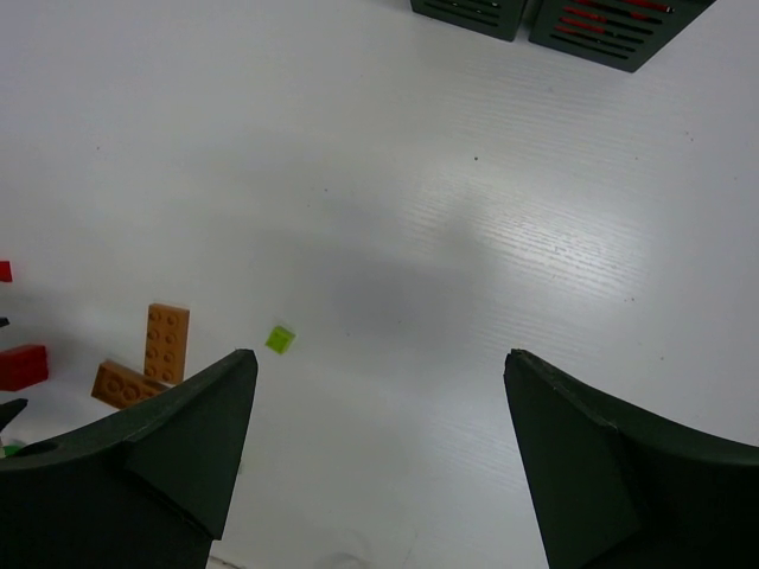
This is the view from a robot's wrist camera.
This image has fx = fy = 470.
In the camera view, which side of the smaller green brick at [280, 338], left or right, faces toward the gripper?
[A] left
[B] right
B

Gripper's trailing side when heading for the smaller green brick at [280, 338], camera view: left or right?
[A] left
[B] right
B

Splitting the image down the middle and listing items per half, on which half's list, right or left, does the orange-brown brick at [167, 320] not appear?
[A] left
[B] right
B

